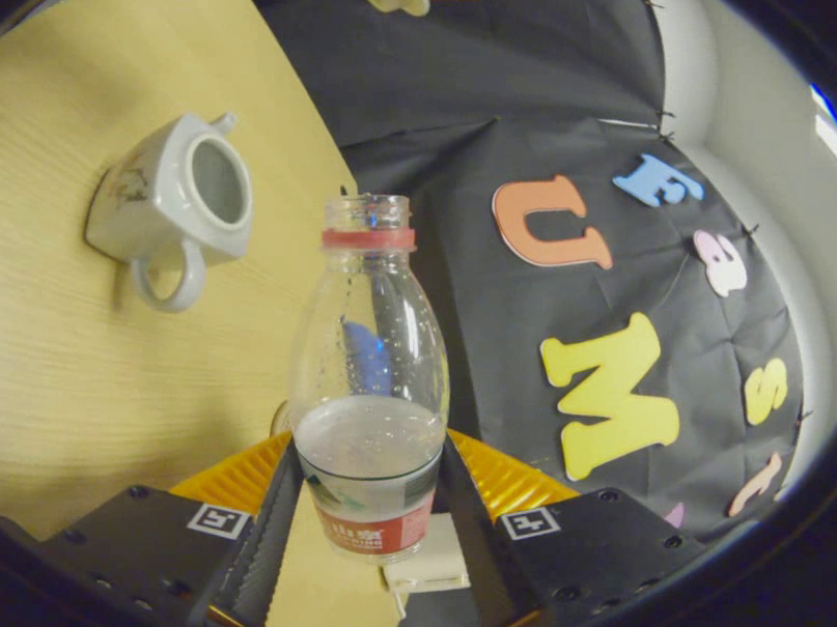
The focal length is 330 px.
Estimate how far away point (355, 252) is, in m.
0.10
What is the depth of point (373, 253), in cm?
10.4
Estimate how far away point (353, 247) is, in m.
0.10
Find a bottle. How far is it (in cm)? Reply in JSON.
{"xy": [370, 393], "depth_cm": 9.9}
